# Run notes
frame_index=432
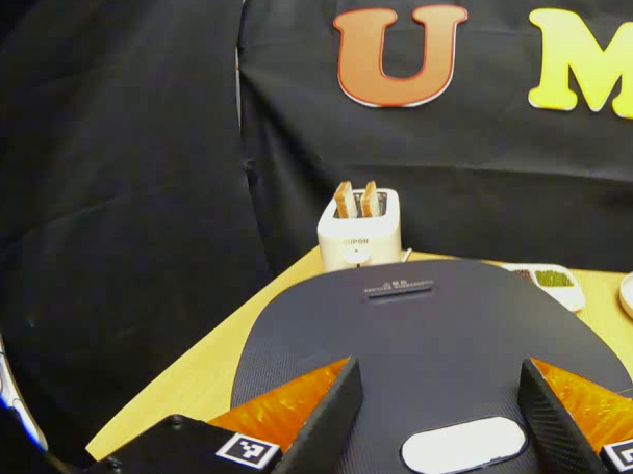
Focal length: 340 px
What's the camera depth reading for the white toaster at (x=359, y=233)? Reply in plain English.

From the lens, the white toaster at (x=359, y=233) is about 457 millimeters away.

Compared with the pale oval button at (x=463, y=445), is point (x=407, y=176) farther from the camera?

Yes

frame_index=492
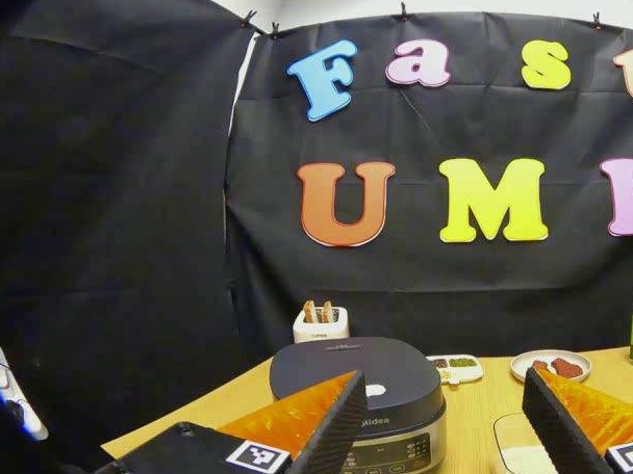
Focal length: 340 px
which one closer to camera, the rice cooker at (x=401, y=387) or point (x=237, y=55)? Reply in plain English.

Measured from the camera, the closer of the rice cooker at (x=401, y=387) and point (x=237, y=55) is the rice cooker at (x=401, y=387).

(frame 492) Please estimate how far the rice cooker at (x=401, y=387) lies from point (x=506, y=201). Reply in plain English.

The real-world distance between the rice cooker at (x=401, y=387) and point (x=506, y=201) is approximately 840 millimeters.

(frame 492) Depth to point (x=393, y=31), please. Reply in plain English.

Seen from the camera, point (x=393, y=31) lies at a depth of 1047 millimeters.

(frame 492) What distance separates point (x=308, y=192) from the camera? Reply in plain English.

The range from the camera to point (x=308, y=192) is 1110 millimeters.

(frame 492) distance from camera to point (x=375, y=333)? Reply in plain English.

The distance from the camera to point (x=375, y=333) is 1022 millimeters.

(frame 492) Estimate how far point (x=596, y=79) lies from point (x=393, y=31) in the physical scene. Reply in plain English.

Taking depth into account, point (x=393, y=31) and point (x=596, y=79) are 809 millimeters apart.

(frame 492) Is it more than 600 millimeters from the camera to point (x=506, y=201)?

Yes

